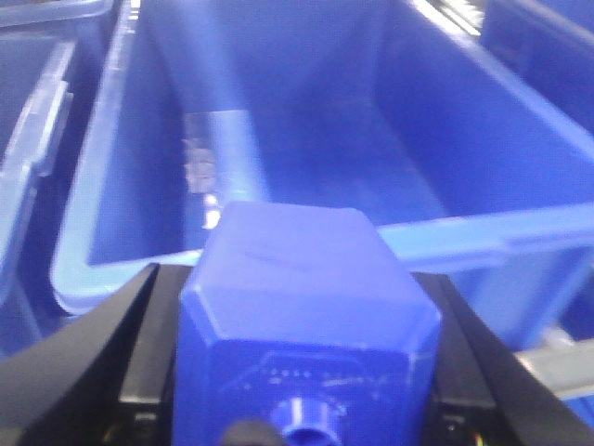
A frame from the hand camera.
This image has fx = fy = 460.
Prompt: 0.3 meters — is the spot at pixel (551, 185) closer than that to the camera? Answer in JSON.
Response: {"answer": false}

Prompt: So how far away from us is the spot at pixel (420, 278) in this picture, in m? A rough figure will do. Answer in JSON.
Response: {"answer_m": 0.11}

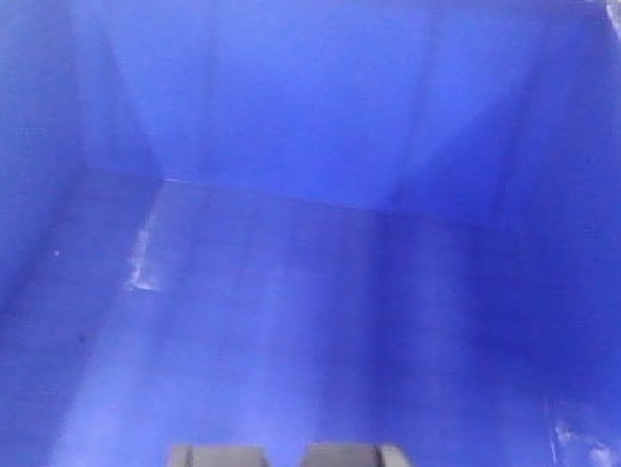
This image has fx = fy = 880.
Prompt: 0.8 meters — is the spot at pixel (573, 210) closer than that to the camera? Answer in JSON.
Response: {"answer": true}

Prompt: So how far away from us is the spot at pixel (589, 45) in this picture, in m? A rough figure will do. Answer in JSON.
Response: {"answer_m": 0.53}

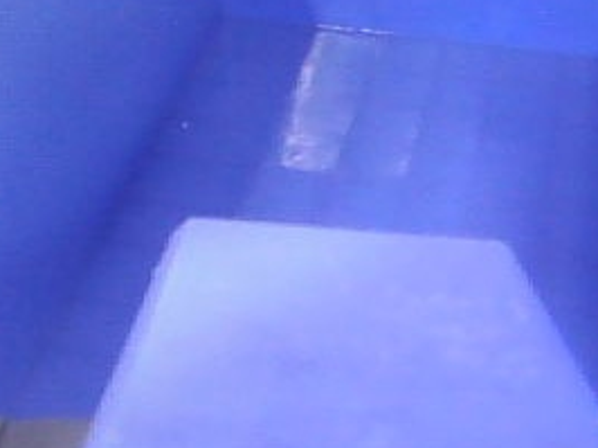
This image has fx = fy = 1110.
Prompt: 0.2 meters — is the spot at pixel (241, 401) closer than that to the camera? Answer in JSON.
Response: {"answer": true}

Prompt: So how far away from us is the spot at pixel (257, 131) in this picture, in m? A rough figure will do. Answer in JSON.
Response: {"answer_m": 0.53}

